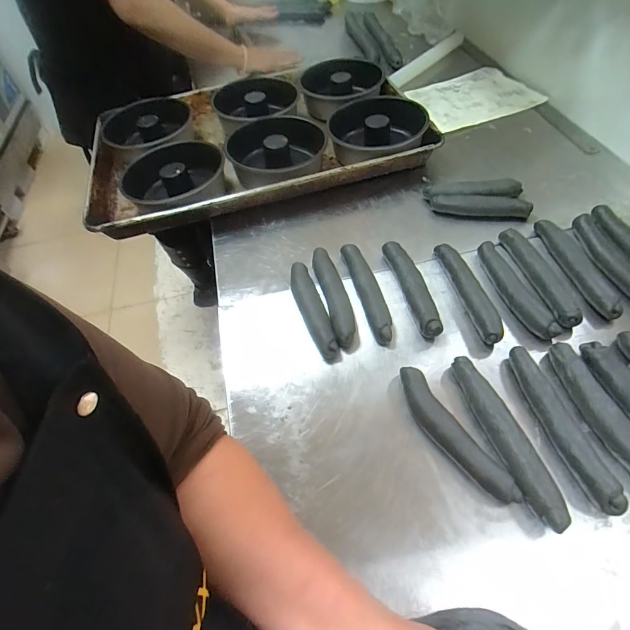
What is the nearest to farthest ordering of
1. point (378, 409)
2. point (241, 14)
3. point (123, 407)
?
1. point (123, 407)
2. point (378, 409)
3. point (241, 14)

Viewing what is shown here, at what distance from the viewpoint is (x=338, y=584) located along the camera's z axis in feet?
0.814

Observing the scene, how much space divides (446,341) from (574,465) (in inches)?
6.82

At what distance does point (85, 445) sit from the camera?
182 mm

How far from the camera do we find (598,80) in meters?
0.680

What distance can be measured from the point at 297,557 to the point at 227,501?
61mm

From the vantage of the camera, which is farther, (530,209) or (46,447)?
(530,209)

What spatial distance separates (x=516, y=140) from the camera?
2.242 feet

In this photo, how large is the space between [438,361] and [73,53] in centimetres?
100.2

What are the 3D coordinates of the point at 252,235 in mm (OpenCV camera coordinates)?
(-99, -125, 590)

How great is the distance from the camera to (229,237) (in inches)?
23.22

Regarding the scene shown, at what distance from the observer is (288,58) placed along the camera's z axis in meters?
0.931

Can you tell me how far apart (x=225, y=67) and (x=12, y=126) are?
205.8 cm

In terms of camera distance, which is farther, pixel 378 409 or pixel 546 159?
pixel 546 159

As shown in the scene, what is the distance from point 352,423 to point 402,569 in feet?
0.451

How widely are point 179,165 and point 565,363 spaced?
61.4cm

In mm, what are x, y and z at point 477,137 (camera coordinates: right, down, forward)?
(309, -338, 712)

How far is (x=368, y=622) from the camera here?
23.9cm

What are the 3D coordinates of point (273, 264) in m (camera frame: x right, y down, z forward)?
(-0.061, -0.074, 0.556)

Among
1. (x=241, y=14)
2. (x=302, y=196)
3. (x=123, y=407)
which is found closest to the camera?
(x=123, y=407)

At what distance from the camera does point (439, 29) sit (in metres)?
0.908

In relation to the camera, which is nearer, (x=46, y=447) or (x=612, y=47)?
(x=46, y=447)

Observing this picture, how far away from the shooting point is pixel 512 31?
86.6 cm
